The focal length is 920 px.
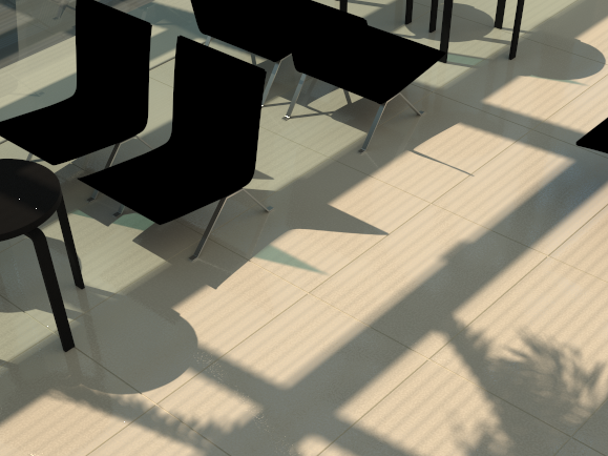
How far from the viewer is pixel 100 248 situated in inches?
216

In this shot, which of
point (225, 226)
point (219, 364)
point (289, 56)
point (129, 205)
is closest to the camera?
point (219, 364)

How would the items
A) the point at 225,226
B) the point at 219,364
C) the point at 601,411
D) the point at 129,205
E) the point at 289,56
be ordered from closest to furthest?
1. the point at 601,411
2. the point at 219,364
3. the point at 129,205
4. the point at 225,226
5. the point at 289,56

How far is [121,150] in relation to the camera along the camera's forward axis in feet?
21.0

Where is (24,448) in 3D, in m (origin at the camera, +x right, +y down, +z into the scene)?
(-1.33, 1.02, 4.20)

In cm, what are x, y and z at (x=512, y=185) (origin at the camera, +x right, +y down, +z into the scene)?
(130, -25, 595)

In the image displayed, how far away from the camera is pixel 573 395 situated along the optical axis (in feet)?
14.5

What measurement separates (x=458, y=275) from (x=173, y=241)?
1678 mm

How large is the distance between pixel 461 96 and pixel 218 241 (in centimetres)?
233

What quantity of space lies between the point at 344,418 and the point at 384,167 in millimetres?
2243

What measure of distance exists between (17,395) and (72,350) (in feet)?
1.31

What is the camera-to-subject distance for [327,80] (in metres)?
6.42

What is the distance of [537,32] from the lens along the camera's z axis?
303 inches

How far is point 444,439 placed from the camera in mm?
4208

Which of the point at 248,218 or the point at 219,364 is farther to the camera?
the point at 248,218

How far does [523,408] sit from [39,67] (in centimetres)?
407

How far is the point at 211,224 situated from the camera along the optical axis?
5400 mm

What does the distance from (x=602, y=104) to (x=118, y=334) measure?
12.6 ft

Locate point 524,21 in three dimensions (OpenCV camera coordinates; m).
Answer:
(1.74, -1.58, 7.85)

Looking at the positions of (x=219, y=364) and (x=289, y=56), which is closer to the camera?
(x=219, y=364)

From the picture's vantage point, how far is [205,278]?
524 cm

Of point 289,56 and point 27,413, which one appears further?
point 289,56

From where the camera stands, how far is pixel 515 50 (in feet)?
24.0
